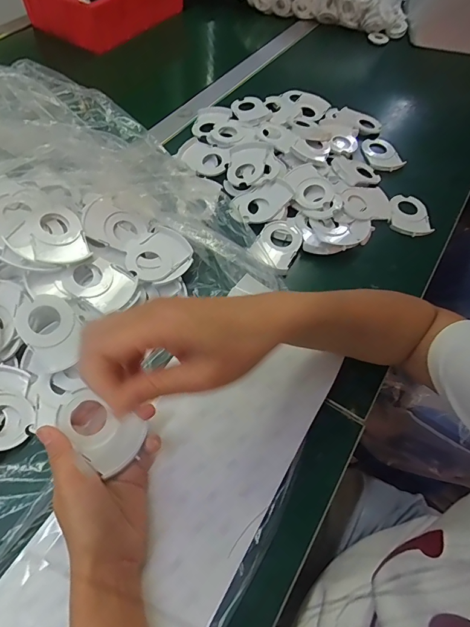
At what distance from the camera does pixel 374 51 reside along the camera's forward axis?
31.15 inches

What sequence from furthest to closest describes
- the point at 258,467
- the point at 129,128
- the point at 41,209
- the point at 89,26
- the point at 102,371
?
the point at 89,26
the point at 129,128
the point at 41,209
the point at 258,467
the point at 102,371

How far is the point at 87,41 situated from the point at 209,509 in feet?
2.610

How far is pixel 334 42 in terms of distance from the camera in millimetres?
818

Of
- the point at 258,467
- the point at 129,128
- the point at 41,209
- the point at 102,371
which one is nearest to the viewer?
the point at 102,371

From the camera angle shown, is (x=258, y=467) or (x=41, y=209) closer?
(x=258, y=467)

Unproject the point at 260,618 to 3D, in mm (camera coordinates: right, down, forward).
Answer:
(22, 264, 328)

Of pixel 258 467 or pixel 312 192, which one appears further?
pixel 312 192

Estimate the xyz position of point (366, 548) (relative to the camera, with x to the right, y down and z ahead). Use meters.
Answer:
(0.145, 0.259, 0.417)

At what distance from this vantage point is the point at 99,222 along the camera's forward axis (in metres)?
0.447

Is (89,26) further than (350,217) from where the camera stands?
Yes

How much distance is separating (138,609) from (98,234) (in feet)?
1.196

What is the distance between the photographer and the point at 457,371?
321 millimetres

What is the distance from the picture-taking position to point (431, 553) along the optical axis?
0.275 meters

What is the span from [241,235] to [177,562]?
13.78 inches

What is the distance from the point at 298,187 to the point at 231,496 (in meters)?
0.391

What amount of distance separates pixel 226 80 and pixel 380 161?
1.835 ft

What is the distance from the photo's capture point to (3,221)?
0.415 meters

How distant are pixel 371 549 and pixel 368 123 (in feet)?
2.072

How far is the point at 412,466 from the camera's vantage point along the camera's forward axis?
78.8 centimetres

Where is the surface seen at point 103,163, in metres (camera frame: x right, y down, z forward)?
(-0.143, -0.163, 0.411)

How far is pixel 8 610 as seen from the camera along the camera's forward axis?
29.1 centimetres

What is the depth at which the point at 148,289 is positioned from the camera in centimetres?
44.5
